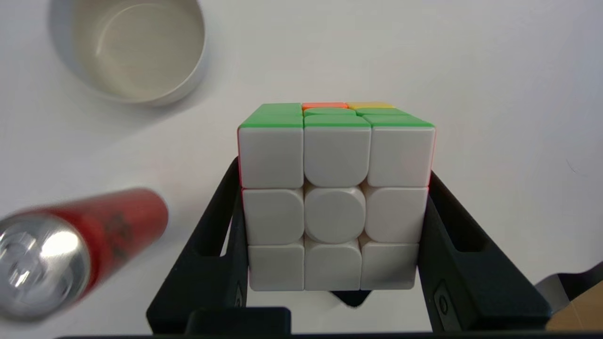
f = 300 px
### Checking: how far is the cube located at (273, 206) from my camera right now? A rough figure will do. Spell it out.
Ninety-nine millimetres.

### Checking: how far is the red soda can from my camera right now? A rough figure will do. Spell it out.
One hundred fifty-two millimetres.

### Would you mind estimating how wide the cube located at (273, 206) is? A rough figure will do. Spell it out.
Nineteen millimetres.

